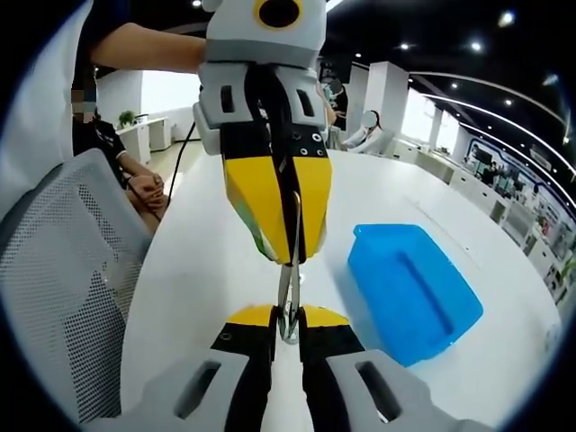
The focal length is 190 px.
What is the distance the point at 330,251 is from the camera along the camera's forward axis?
0.250 meters

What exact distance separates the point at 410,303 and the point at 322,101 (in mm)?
229

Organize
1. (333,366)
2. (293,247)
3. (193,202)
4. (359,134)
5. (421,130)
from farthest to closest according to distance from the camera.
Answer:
(421,130) → (359,134) → (193,202) → (293,247) → (333,366)

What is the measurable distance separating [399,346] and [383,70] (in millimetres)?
4709

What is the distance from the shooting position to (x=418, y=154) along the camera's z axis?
2403 mm

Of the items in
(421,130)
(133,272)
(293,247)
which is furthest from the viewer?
(421,130)

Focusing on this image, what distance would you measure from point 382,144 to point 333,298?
94.38 inches

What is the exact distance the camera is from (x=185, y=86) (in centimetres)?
301.4

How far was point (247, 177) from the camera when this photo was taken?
0.241 ft

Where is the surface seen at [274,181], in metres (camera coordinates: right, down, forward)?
(-0.006, -0.016, 0.077)

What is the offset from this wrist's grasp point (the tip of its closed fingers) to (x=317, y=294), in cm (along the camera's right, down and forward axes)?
(2.5, 1.7, 6.4)

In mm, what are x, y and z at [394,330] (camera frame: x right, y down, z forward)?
(95, 100, 131)

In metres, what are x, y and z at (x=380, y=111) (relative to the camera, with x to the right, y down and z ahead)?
(1.964, -2.371, 3.286)

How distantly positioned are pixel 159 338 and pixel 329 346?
0.153 metres

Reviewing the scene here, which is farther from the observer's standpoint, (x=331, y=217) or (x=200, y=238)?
(x=331, y=217)

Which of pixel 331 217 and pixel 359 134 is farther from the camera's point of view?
pixel 359 134

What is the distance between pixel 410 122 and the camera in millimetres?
3804

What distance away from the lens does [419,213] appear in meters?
0.389

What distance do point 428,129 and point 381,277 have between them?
613.0 cm

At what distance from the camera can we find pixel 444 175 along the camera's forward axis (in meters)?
2.215

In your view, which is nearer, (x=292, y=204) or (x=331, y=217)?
(x=292, y=204)

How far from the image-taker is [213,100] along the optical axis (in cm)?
7.9

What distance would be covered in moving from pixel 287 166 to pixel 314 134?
2.5cm

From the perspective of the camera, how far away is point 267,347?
6.4 centimetres

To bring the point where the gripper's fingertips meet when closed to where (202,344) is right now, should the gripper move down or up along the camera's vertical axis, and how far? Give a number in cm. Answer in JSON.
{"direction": "down", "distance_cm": 4.5}

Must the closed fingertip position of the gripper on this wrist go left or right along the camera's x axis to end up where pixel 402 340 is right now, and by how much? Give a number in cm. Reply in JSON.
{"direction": "right", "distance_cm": 9.3}

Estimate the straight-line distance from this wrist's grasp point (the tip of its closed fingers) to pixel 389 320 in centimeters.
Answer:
9.5
